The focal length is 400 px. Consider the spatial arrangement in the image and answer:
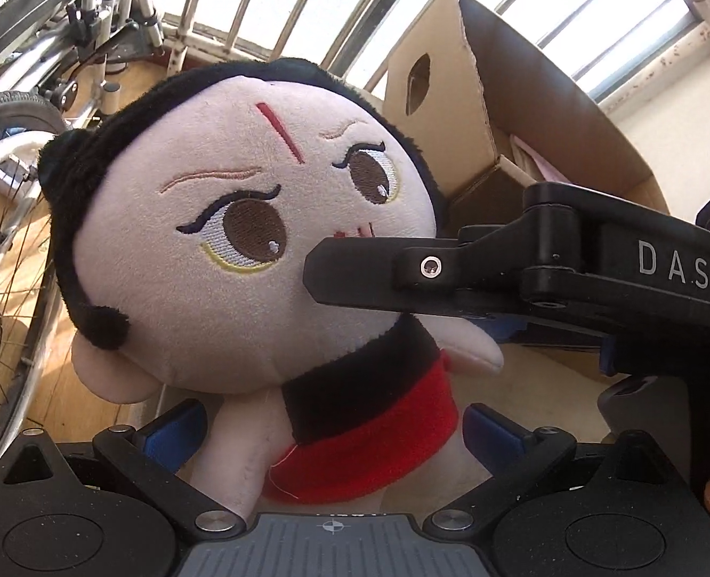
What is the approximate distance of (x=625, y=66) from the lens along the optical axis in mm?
709

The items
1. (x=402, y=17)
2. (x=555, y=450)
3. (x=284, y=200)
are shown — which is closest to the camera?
(x=555, y=450)

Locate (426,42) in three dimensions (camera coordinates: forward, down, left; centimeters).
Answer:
(28.1, -20.5, -6.1)

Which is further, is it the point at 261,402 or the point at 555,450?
the point at 261,402

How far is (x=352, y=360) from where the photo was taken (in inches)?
4.84

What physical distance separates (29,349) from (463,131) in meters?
0.689

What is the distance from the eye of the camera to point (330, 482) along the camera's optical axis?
12.6cm

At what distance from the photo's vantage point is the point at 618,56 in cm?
69.9

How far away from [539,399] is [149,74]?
109.3cm

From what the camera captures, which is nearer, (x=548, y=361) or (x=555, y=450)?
(x=555, y=450)

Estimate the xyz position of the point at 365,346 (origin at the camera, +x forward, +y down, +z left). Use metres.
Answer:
(0.124, 0.018, -0.003)

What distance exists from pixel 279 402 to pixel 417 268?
0.064 m

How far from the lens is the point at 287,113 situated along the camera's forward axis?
117mm

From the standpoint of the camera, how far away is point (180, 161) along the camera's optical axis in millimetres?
104

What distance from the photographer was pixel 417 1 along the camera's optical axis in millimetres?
715

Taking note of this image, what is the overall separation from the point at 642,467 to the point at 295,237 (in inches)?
4.41

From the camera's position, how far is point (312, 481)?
125mm

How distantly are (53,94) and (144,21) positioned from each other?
32.6 cm

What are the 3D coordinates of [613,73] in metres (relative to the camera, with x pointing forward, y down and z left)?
(0.737, -0.555, -0.656)

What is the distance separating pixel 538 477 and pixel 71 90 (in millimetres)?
573

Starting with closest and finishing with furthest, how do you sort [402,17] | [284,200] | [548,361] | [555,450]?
1. [555,450]
2. [284,200]
3. [548,361]
4. [402,17]

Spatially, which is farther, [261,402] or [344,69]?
[344,69]

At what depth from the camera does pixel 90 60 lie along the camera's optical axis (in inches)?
14.55
